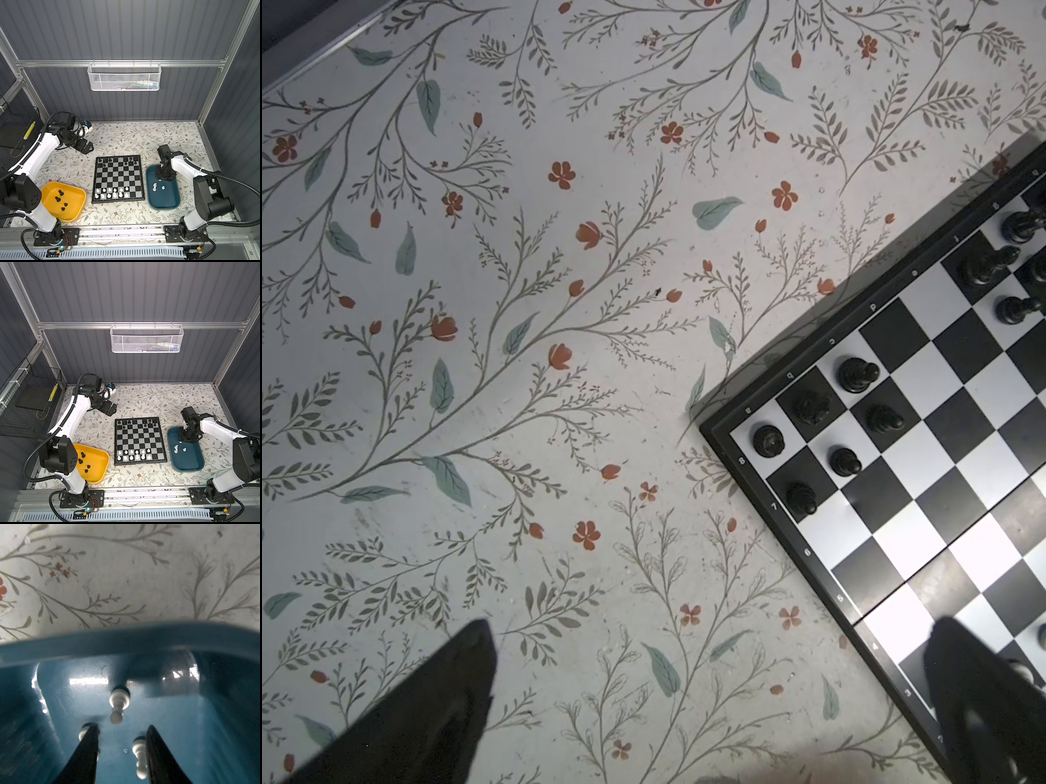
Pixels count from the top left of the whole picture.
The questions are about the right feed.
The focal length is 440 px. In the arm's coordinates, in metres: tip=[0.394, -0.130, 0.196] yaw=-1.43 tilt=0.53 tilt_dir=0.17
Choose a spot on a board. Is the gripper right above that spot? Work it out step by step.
Board: pixel (965, 420)
Spot straight below the gripper: (710, 499)
Offset right in the image ≈ 0.153 m
Offset up in the image ≈ 0.045 m
Image right, in the arm's axes = (cos(yaw), sin(yaw)) = (cos(-1.43), sin(-1.43)) = (0.140, -0.990)
Image up, in the arm's axes = (-sin(yaw), cos(yaw)) = (0.990, 0.140)
Move = offset right * image right + offset up * image up = 0.153 * (0.140, -0.990) + 0.045 * (0.990, 0.140) = (0.066, -0.145) m
Target = tip + move = (0.394, -0.130) + (0.066, -0.145) = (0.460, -0.275) m
Distance to move = sqrt(0.066^2 + (-0.145)^2) = 0.159 m
Lined up (within 0.02 m)? 0.159 >= 0.02, so no
